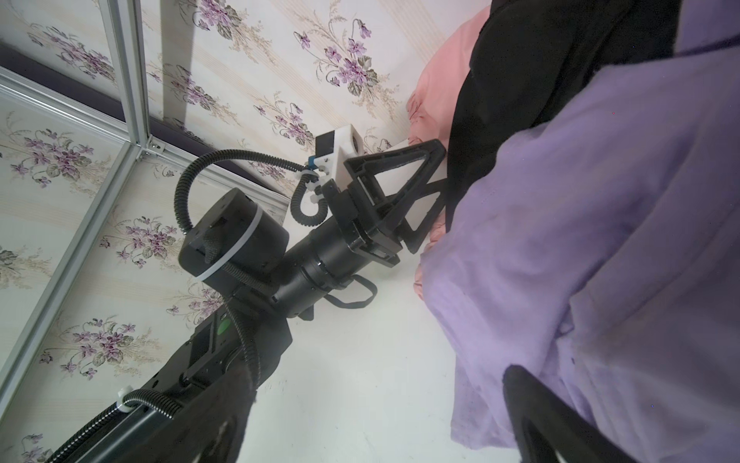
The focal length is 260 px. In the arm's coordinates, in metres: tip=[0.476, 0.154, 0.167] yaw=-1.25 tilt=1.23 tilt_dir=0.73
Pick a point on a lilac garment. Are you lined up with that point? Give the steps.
Lilac garment: pixel (600, 220)
Going straight down, the gripper lands at: (541, 390)
Offset right in the picture ~ 0.077 m
Offset up in the picture ~ 0.057 m
Picture right, in the arm's axes = (cos(yaw), sin(yaw)) = (cos(-1.25), sin(-1.25)) = (0.315, -0.949)
Picture up, in the arm's axes = (-sin(yaw), cos(yaw)) = (0.949, 0.315)
Move = offset right * picture right + offset up * picture up = 0.077 * (0.315, -0.949) + 0.057 * (0.949, 0.315) = (0.078, -0.055) m
New position = tip + move = (0.476, 0.154) + (0.078, -0.055) = (0.554, 0.099) m
Distance to move = sqrt(0.078**2 + (-0.055)**2) = 0.095 m
Lined up (within 0.02 m)? 0.095 >= 0.02, so no
